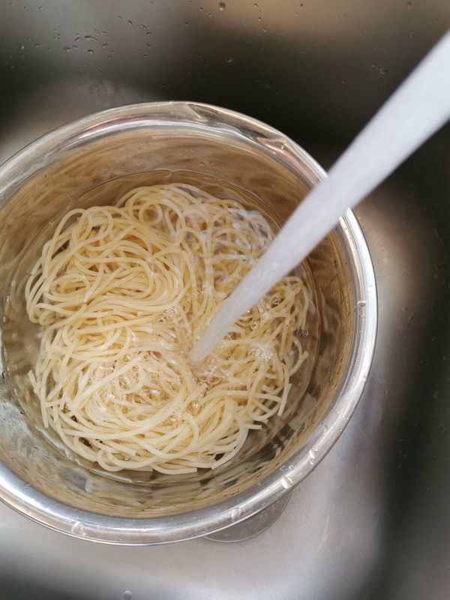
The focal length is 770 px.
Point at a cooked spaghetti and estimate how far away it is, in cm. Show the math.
Pixel: (151, 330)
Edges: (158, 186), (158, 469)
Apparent span = 469 - 186 = 283 px
Physical span ≈ 15.5 cm
Depth = focal length · physical span / apparent span = 770 · 15.5 / 283 = 42.2 cm
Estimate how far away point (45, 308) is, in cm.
42.3
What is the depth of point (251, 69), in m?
0.458
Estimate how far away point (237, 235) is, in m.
0.436
